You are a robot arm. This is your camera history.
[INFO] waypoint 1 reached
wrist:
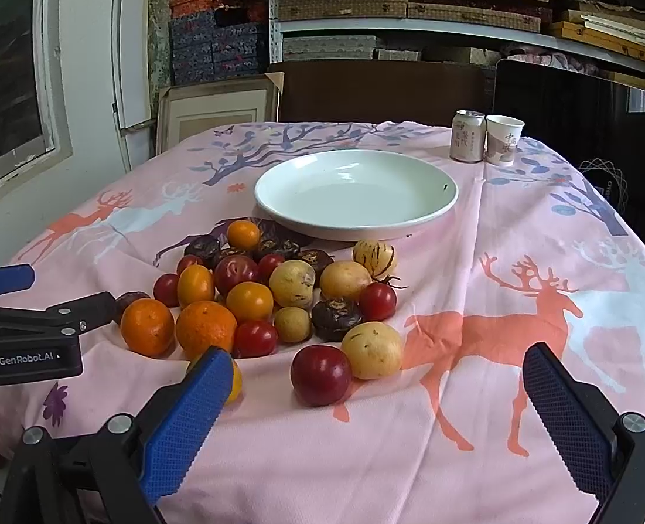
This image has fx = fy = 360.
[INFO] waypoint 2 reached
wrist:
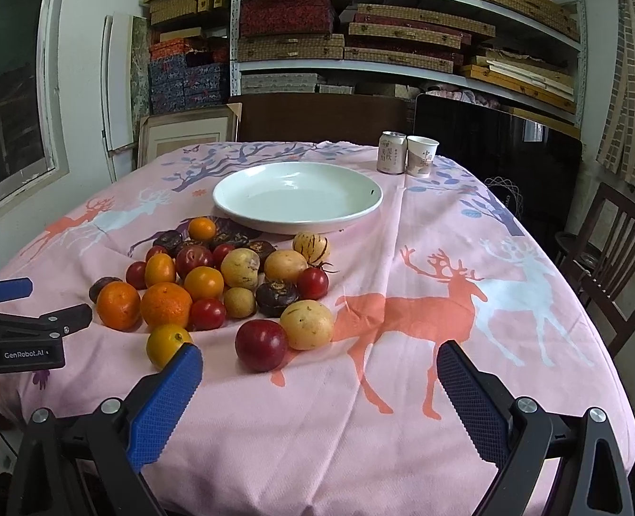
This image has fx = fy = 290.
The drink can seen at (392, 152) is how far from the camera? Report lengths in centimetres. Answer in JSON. {"result_cm": 59.6}
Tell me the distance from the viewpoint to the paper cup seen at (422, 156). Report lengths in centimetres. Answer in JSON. {"result_cm": 57.7}
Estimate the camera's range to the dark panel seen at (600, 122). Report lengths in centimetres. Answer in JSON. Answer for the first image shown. {"result_cm": 98.6}
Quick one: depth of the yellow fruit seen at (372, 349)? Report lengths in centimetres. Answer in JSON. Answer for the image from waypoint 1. {"result_cm": 22.6}
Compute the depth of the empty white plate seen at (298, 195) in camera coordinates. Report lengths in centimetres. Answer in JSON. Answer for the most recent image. {"result_cm": 47.6}
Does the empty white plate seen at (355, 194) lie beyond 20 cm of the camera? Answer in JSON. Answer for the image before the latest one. {"result": true}
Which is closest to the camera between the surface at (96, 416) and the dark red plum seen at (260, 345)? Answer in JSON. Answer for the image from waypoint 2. {"result": "surface at (96, 416)"}
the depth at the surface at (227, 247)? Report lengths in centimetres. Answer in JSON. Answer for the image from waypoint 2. {"result_cm": 30.2}
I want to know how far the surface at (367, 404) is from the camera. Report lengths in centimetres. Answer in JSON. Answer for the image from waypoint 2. {"result_cm": 17.6}
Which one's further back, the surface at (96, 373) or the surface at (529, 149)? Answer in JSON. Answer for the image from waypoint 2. {"result": "surface at (529, 149)"}
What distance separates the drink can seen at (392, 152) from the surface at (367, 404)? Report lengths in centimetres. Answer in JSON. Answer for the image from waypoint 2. {"result_cm": 54.8}
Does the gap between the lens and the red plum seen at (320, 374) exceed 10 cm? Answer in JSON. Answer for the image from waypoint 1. {"result": true}
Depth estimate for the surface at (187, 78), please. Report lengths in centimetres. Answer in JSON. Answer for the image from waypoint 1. {"result_cm": 157.7}
